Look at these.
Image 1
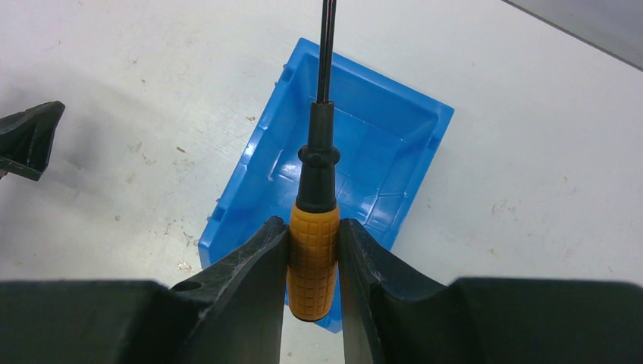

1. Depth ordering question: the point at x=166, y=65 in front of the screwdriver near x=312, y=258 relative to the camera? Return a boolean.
false
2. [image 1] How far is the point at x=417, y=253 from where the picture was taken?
Estimated at 39.1 cm.
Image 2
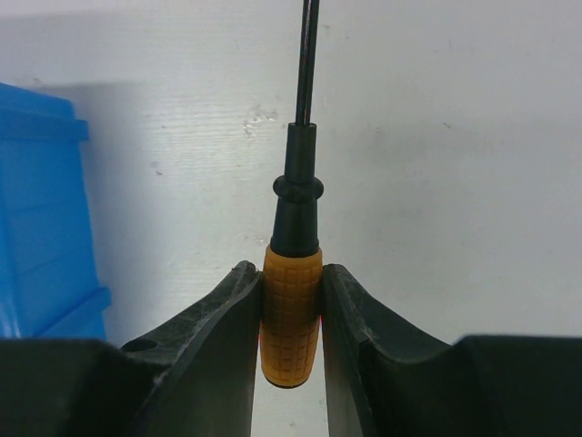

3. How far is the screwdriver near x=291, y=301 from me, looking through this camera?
It's about 13.0 cm away.
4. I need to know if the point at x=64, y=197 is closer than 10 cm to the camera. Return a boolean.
false
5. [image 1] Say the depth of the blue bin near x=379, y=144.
I'd say 39.3 cm.
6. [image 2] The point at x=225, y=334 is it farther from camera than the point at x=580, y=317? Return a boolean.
false
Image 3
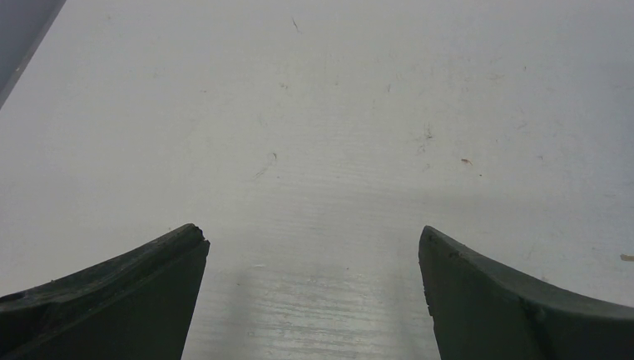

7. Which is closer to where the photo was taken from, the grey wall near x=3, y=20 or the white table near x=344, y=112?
That's the white table.
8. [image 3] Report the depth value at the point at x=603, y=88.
The camera is 23.8 cm from the point at x=603, y=88.
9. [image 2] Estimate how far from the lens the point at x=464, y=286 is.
About 33.1 cm.
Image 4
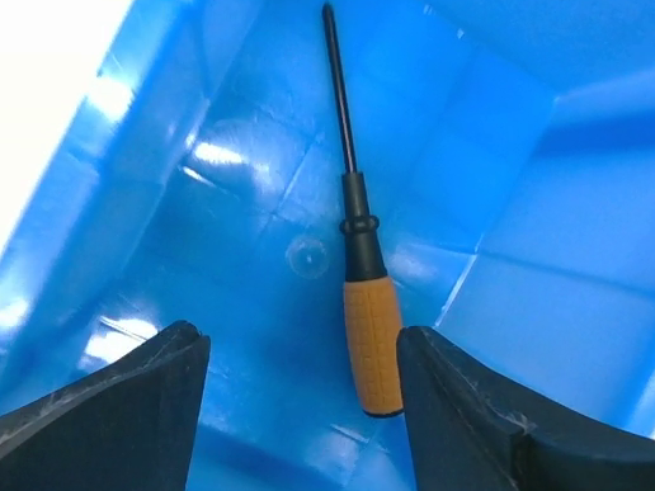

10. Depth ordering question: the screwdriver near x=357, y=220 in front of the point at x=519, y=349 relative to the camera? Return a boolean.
false
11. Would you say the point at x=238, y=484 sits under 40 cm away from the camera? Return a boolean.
true
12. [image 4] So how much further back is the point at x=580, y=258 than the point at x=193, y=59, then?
Roughly 3.6 cm farther from the camera.
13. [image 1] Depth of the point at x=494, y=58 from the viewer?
I'd say 40.4 cm.
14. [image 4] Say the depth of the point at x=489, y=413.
The depth is 8.4 cm.
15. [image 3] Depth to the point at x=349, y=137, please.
It's roughly 22.5 cm from the lens.
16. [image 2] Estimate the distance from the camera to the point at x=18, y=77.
Around 30.7 cm.
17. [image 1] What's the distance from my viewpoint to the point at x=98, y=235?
Somewhere near 38.7 cm.
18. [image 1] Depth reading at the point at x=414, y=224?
It's roughly 39.3 cm from the lens.
